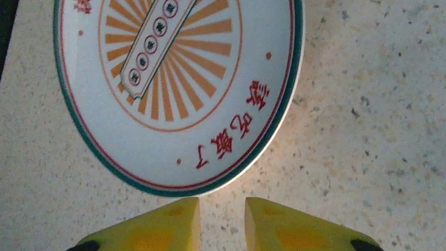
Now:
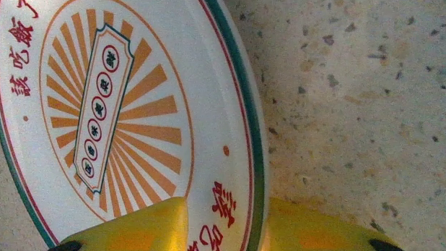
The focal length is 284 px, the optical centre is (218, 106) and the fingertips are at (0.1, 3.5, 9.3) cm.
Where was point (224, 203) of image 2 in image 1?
[258, 94]
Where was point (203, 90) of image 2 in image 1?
[258, 14]
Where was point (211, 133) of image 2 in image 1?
[258, 45]
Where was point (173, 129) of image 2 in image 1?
[225, 44]
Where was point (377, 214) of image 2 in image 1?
[356, 104]
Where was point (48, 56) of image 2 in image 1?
out of view
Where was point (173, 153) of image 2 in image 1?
[220, 63]
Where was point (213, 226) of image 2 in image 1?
[244, 113]
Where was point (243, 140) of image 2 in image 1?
[286, 48]
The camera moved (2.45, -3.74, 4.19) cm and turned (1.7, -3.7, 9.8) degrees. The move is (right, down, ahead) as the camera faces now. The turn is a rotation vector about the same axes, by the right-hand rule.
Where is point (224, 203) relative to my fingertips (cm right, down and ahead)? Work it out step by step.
In image 1: (258, 94)
Lens distortion: small
With the camera's turn undone = (258, 94) rotated by (-1.7, 3.7, -9.8) degrees = (275, 94)
Shift in y = 94 - 203 = -109 px
Pixels from centre = 94 - 106 = -12 px
Depth = (focal length * move down - pixels from centre * move ahead) / shift = (284 * (-3.74) - (-12) * 4.19) / (-109) = (-1062.16 - (-50.28)) / (-109) = -1011.88 / (-109) = 9.3 cm
Right of the camera = (x - centre x) * depth / focal length = (224 - 218) * 9.3 / 284 = 0.2 cm
Down from the camera = (y - centre y) * depth / focal length = (203 - 106) * 9.3 / 284 = 3.2 cm
From the fingertips = (right, down, depth) - fingertips = (0.2, 3.2, 9.3) - (0.1, 3.5, 9.3) = (0.1, -0.3, 0.0) cm
Between the fingers? yes
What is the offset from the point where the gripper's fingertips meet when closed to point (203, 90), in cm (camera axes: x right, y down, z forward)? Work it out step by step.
In image 1: (258, 14)
Lens distortion: small
With the camera's turn undone = (258, 14) rotated by (-1.7, 3.7, -9.8) degrees = (261, 15)
Shift in y = 15 - 90 = -75 px
Pixels from centre = 15 - 106 = -91 px
Depth = (focal length * move down - pixels from centre * move ahead) / shift = (284 * (-3.74) - (-91) * 4.19) / (-75) = (-1062.16 - (-381.29)) / (-75) = -680.87 / (-75) = 9.1 cm
Right of the camera = (x - centre x) * depth / focal length = (203 - 218) * 9.1 / 284 = -0.5 cm
Down from the camera = (y - centre y) * depth / focal length = (90 - 106) * 9.1 / 284 = -0.5 cm
From the fingertips = (right, down, depth) - fingertips = (-0.5, -0.5, 9.1) - (0.1, 3.5, 9.3) = (-0.6, -4.0, -0.2) cm
Between the fingers? no
